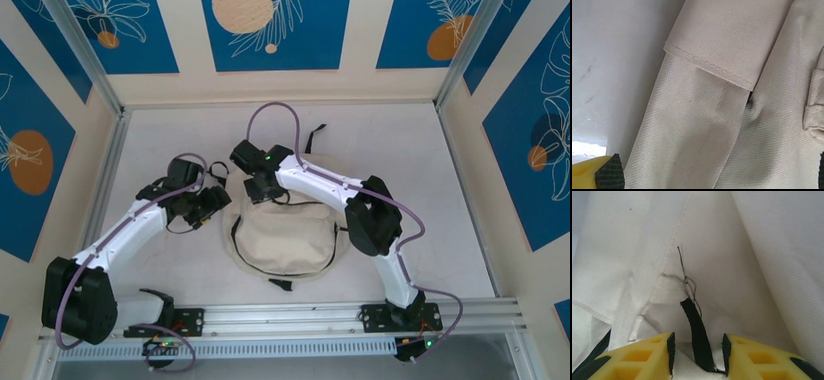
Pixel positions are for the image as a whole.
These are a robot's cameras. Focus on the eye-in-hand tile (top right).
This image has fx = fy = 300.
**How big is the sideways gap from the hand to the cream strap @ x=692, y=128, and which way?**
Left 1.4 cm.

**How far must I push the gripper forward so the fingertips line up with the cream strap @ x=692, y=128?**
Approximately 6.1 cm.

